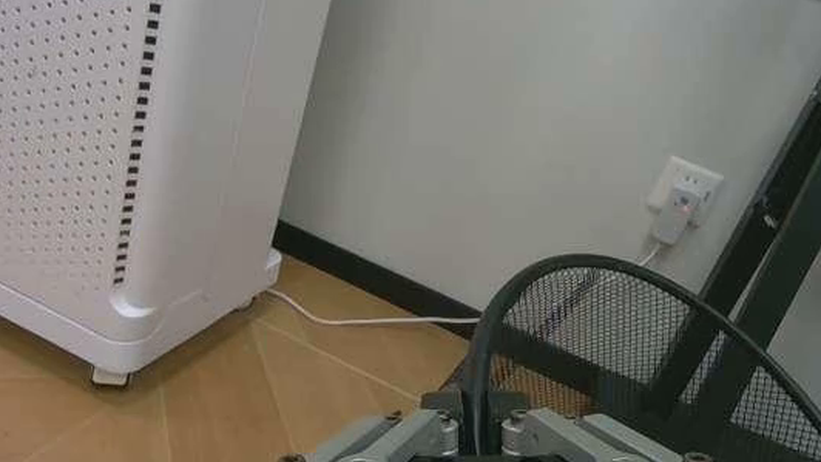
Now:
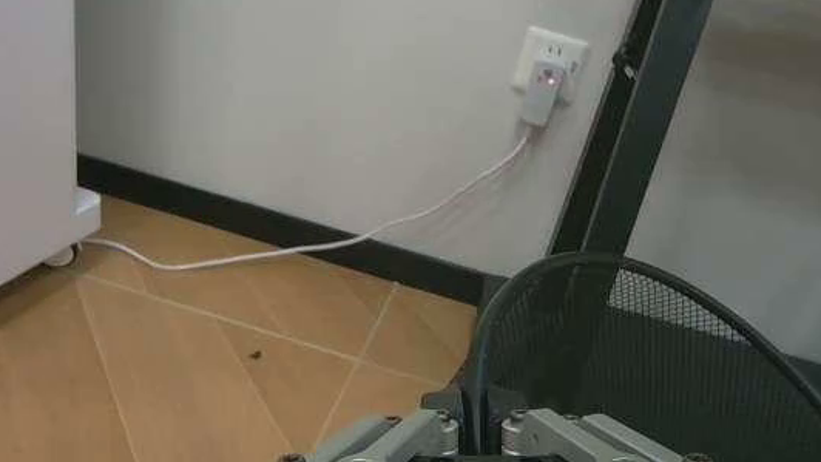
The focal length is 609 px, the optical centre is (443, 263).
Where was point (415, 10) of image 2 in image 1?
[571, 130]
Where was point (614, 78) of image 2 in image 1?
[752, 218]
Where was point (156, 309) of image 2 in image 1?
[315, 359]
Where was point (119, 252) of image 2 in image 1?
[284, 302]
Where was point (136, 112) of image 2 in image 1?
[311, 181]
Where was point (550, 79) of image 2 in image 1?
[685, 206]
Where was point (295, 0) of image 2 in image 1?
[466, 109]
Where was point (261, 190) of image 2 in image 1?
[405, 262]
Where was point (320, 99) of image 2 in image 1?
[472, 193]
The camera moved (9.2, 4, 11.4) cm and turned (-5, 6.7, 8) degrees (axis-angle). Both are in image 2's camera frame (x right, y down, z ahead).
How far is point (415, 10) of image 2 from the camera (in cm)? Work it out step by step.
In image 1: (571, 130)
Lens distortion: small
With the camera's turn undone = (571, 130) rotated by (5, -6.7, -8) degrees = (477, 64)
Shift in x = 477 - 415 = 62 px
Pixels from centre = 477 - 443 = 34 px
Depth = (focal length * move right - pixels from centre * move ahead) / shift = (609 * 9.2 - 34 * 11.4) / 62 = (5602.8 - 387.6) / 62 = 5215.2 / 62 = 84.1 cm
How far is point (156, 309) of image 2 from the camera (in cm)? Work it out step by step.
In image 1: (315, 359)
Lens distortion: small
With the camera's turn undone = (315, 359) rotated by (5, -6.7, -8) degrees = (252, 330)
Shift in x = 252 - 156 = 96 px
Pixels from centre = 252 - 443 = -191 px
Depth = (focal length * move right - pixels from centre * move ahead) / shift = (609 * 9.2 - (-191) * 11.4) / 96 = (5602.8 - (-2177.4)) / 96 = 7780.2 / 96 = 81.0 cm
